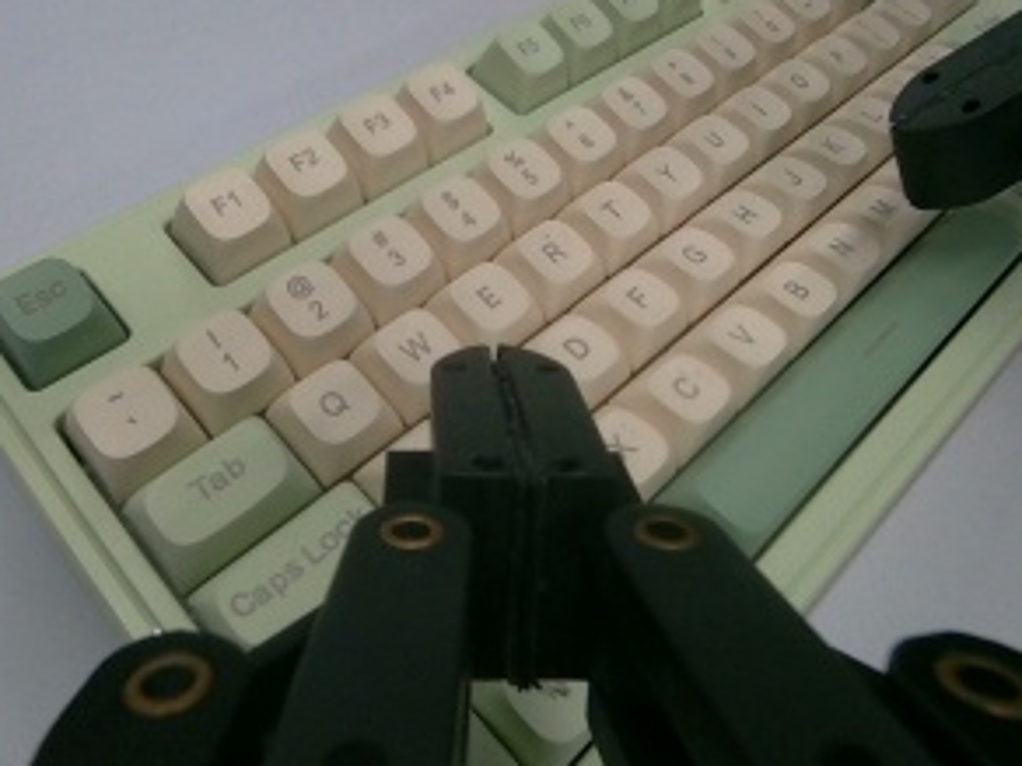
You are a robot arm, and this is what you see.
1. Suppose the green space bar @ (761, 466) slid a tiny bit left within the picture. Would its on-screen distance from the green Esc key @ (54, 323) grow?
no
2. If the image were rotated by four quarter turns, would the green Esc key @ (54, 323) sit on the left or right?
left
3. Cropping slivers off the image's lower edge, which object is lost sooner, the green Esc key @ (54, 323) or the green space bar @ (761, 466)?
the green space bar
